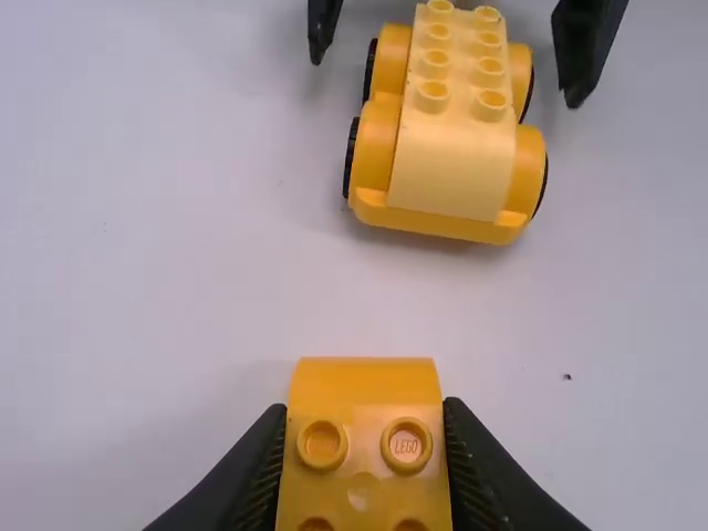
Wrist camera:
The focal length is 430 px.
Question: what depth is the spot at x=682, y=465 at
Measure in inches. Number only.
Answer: 4.3

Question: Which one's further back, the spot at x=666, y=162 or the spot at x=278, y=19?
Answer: spot at x=278, y=19

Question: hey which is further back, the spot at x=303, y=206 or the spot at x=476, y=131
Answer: spot at x=303, y=206

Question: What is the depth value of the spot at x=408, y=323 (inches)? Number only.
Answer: 4.9

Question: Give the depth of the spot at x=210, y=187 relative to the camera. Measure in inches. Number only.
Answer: 5.8

